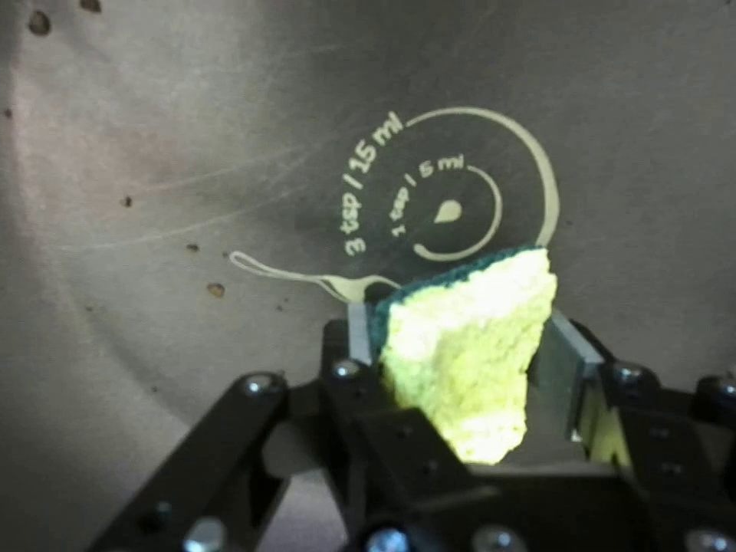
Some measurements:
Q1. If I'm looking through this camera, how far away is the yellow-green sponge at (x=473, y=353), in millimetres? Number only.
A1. 146

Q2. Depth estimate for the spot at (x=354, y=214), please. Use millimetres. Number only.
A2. 159

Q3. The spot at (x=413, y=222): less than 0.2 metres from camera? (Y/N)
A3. Y

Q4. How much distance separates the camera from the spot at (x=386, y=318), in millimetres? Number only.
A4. 146

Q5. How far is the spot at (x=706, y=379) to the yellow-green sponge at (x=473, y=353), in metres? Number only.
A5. 0.051

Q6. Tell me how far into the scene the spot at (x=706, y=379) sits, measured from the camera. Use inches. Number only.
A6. 4.9

